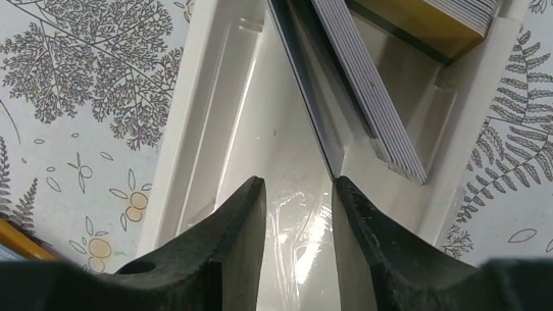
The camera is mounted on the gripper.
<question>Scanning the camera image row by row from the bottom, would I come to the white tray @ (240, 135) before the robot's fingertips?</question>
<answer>No.</answer>
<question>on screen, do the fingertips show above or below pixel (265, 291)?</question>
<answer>In the frame, the fingertips are above pixel (265, 291).</answer>
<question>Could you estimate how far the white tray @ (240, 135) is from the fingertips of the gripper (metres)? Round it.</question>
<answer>Distance is 0.07 m.</answer>
